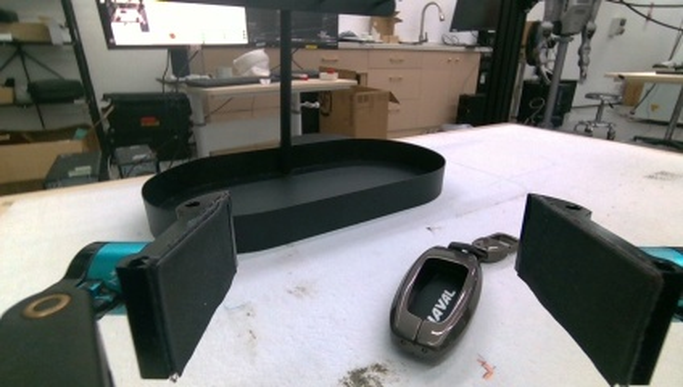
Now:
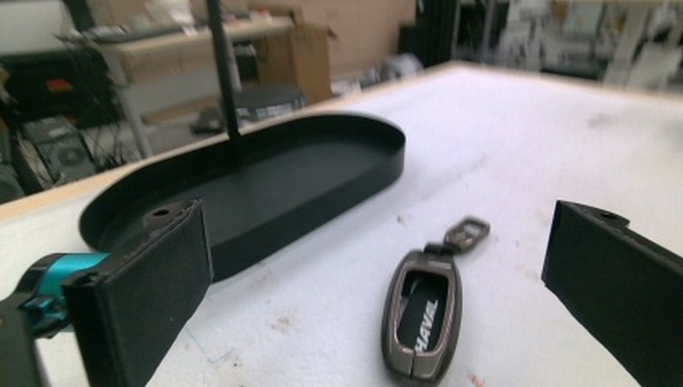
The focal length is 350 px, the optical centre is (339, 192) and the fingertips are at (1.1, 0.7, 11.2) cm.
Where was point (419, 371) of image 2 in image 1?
[424, 339]
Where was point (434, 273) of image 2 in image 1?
[453, 262]
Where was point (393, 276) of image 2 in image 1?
[412, 264]
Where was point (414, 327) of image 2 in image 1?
[427, 306]
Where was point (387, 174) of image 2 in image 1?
[424, 193]
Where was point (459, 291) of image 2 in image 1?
[478, 285]
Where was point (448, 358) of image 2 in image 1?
[457, 335]
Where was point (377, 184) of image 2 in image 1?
[413, 200]
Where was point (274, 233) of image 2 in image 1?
[306, 218]
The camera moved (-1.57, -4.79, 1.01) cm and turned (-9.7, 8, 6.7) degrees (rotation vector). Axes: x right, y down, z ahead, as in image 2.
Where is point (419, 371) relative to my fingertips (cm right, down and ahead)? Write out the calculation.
Match in image 1: (424, 339)
Lens distortion: small
With the camera's turn undone = (424, 339) rotated by (9.7, -8, -6.7) degrees = (383, 263)
Shift in y = 263 - 371 = -108 px
Pixels from centre = 263 - 192 = 71 px
Depth = (focal length * move down - pixels from centre * move ahead) / shift = (350 * (-4.79) - 71 * 1.01) / (-108) = (-1676.5 - 71.71) / (-108) = -1748.21 / (-108) = 16.2 cm
Right of the camera = (x - centre x) * depth / focal length = (419 - 339) * 16.2 / 350 = 3.7 cm
Down from the camera = (y - centre y) * depth / focal length = (371 - 192) * 16.2 / 350 = 8.3 cm
From the fingertips = (right, down, depth) - fingertips = (3.7, 8.3, 16.2) - (1.1, 0.7, 11.2) = (2.6, 7.6, 5.0) cm
Between the fingers? no
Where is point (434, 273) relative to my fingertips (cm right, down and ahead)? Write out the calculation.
Match in image 1: (453, 262)
Lens distortion: small
With the camera's turn undone = (453, 262) rotated by (9.7, -8, -6.7) degrees = (403, 190)
Shift in y = 190 - 273 = -83 px
Pixels from centre = 190 - 192 = -2 px
Depth = (focal length * move down - pixels from centre * move ahead) / shift = (350 * (-4.79) - (-2) * 1.01) / (-83) = (-1676.5 - (-2.02)) / (-83) = -1674.48 / (-83) = 20.2 cm
Right of the camera = (x - centre x) * depth / focal length = (434 - 339) * 20.2 / 350 = 5.5 cm
Down from the camera = (y - centre y) * depth / focal length = (273 - 192) * 20.2 / 350 = 4.7 cm
From the fingertips = (right, down, depth) - fingertips = (5.5, 4.7, 20.2) - (1.1, 0.7, 11.2) = (4.4, 4.0, 9.0) cm
Between the fingers? no
